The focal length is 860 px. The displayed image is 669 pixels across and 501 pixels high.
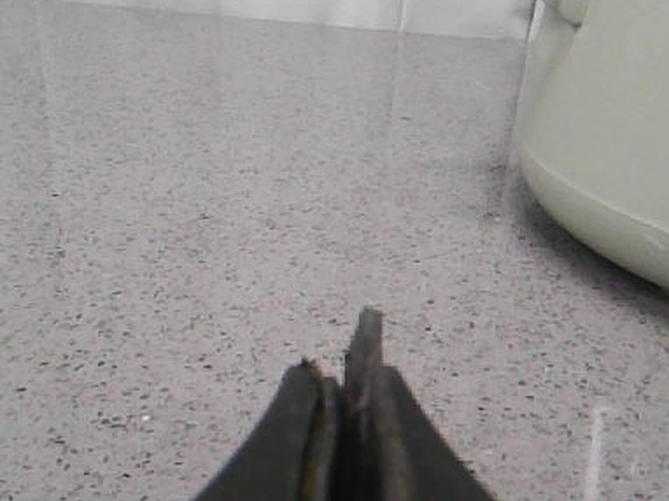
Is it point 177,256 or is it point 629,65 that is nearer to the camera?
point 629,65

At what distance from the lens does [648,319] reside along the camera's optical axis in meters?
0.320

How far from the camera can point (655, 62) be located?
0.297 meters

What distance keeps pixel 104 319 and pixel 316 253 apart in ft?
0.305

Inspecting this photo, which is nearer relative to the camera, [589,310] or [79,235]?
[589,310]

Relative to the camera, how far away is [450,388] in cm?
27.0

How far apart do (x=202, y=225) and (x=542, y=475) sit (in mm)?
185

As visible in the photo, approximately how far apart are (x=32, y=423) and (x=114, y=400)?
0.91 inches

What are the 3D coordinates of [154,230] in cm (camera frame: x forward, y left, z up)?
(35.7, 7.4, 0.8)

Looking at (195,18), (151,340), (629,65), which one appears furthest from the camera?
(195,18)

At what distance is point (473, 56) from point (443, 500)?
0.643 m

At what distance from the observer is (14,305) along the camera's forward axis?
29.6 centimetres

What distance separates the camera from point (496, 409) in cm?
26.3

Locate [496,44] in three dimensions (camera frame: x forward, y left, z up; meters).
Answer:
(0.739, -0.140, 0.178)

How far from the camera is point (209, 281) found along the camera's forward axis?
0.321 m

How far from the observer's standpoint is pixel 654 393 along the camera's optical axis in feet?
0.907

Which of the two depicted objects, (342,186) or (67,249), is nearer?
(67,249)

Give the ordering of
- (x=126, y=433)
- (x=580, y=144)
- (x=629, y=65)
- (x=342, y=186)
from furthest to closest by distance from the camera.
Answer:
(x=342, y=186) → (x=580, y=144) → (x=629, y=65) → (x=126, y=433)

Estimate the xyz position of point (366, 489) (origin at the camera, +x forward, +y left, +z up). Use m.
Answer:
(0.100, -0.004, -0.028)

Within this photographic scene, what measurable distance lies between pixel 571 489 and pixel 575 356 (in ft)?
0.225

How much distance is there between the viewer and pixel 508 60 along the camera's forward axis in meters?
0.688

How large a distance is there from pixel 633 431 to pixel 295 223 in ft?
0.560

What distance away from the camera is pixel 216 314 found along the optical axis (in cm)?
30.0
